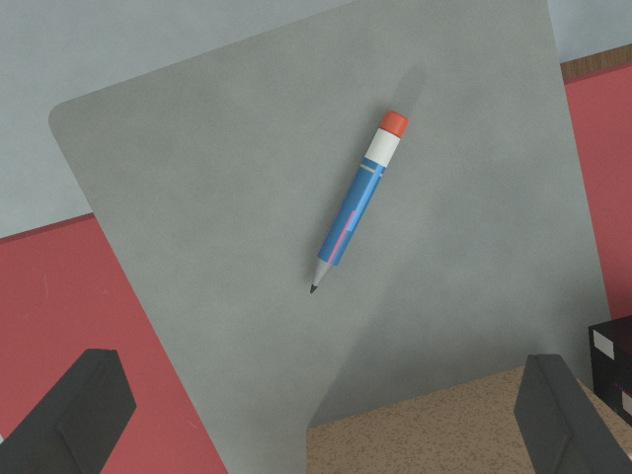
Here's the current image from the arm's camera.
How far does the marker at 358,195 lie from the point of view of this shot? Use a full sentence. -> The distance from the camera to the marker at 358,195 is 0.213 m.
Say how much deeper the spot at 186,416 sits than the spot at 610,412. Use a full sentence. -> The extra depth of the spot at 186,416 over the spot at 610,412 is 0.054 m.
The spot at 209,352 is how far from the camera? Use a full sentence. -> The distance between the lens and the spot at 209,352 is 0.243 m.
